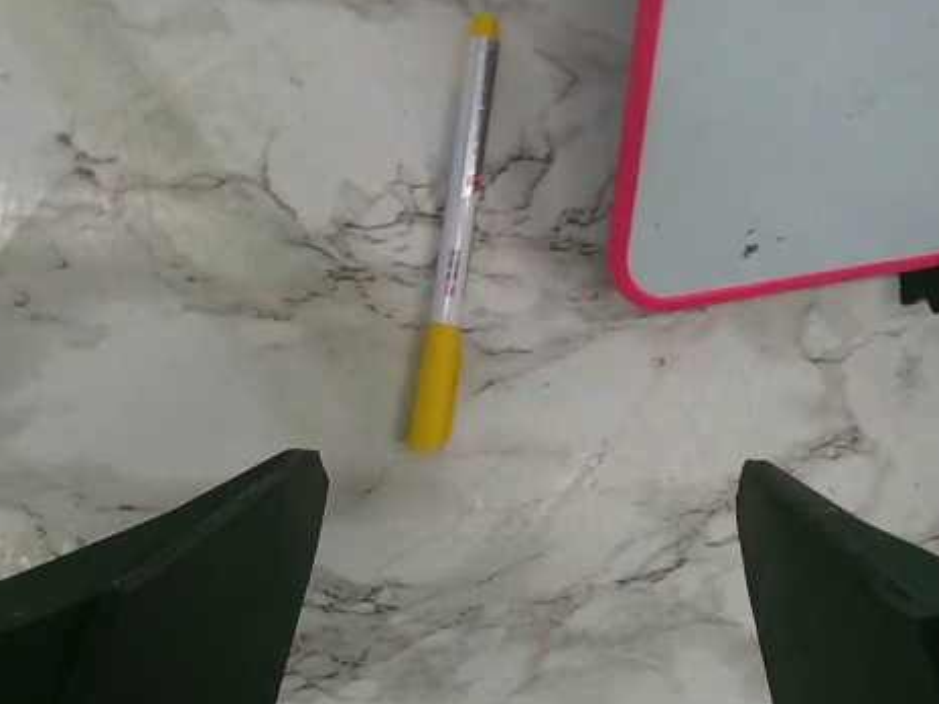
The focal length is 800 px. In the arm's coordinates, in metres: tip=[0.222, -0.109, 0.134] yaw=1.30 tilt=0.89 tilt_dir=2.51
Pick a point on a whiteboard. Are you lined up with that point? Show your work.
Whiteboard: at (899, 76)
Spot straight below the gripper: (388, 415)
Gap right in the picture ≈ 0.150 m
Gap up in the picture ≈ 0.108 m
Picture right, in the arm's axes = (cos(yaw), sin(yaw)) = (cos(1.30), sin(1.30)) = (0.267, 0.964)
Picture up, in the arm's axes = (-sin(yaw), cos(yaw)) = (-0.964, 0.267)
Move = gap right · picture right + gap up · picture up = 0.150 · (0.267, 0.964) + 0.108 · (-0.964, 0.267) = (-0.064, 0.173) m
New position = tip + move = (0.222, -0.109) + (-0.064, 0.173) = (0.158, 0.064) m
Length of the move = √((-0.064)² + 0.173²) = 0.184 m
Lined up (within 0.02 m)? 0.184 ≥ 0.02, so no
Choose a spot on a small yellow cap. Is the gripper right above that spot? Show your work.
Small yellow cap: at (443, 354)
Spot straight below the gripper: (388, 415)
Gap right in the picture ≈ 0.015 m
Gap up in the picture ≈ 0.020 m
Picture right, in the arm's axes = (cos(yaw), sin(yaw)) = (cos(1.30), sin(1.30)) = (0.267, 0.964)
Picture up, in the arm's axes = (-sin(yaw), cos(yaw)) = (-0.964, 0.267)
Move = gap right · picture right + gap up · picture up = 0.015 · (0.267, 0.964) + 0.020 · (-0.964, 0.267) = (-0.015, 0.020) m
New position = tip + move = (0.222, -0.109) + (-0.015, 0.020) = (0.207, -0.089) m
Length of the move = √((-0.015)² + 0.020²) = 0.025 m
Lined up (within 0.02 m)? 0.025 ≥ 0.02, so no
